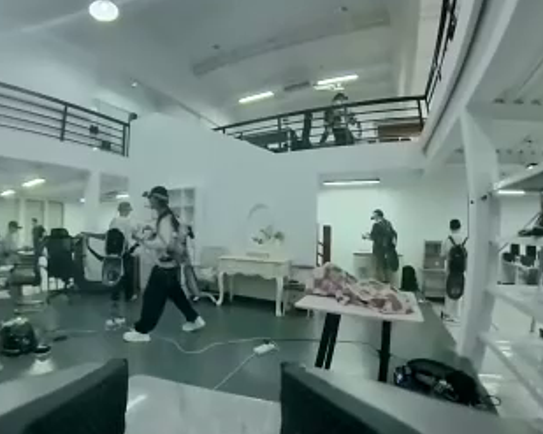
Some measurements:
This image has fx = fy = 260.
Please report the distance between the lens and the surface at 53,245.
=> roughly 3356 millimetres
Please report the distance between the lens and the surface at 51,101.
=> roughly 3827 millimetres
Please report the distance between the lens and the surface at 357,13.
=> roughly 5932 millimetres
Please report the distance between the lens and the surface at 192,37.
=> roughly 6146 millimetres
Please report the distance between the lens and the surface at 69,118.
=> roughly 4311 millimetres
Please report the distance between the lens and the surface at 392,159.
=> roughly 5317 millimetres
